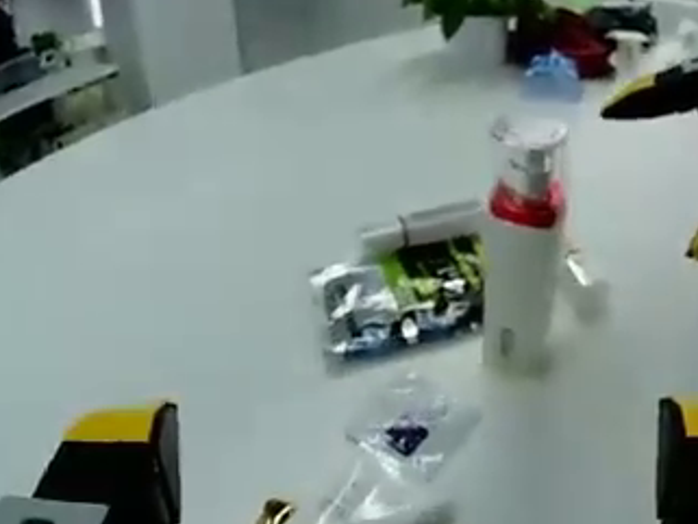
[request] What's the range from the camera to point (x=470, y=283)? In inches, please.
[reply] I'd say 14.5 inches.
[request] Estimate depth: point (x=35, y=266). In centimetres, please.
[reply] Maybe 48.3 centimetres.
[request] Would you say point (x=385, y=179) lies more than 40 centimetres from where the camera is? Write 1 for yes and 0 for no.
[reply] 1
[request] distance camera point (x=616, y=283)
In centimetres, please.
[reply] I'd say 34.1 centimetres.
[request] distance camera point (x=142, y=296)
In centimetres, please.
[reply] It's 41.4 centimetres away.
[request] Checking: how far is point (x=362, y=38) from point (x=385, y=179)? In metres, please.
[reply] It's about 2.487 metres.
